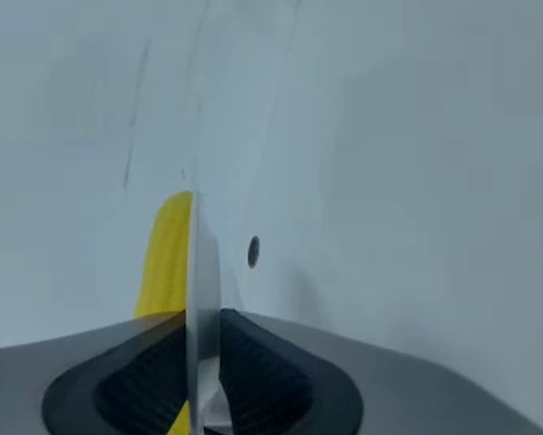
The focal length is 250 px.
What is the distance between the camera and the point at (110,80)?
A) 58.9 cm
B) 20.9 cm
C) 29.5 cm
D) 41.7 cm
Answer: D
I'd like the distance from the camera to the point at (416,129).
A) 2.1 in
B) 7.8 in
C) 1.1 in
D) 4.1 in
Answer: B
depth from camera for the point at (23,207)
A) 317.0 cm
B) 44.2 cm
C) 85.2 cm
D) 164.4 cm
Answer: B
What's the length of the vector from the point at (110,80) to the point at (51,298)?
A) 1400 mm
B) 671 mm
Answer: B
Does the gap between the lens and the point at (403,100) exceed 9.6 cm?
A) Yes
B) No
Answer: A
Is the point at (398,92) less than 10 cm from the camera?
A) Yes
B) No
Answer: B
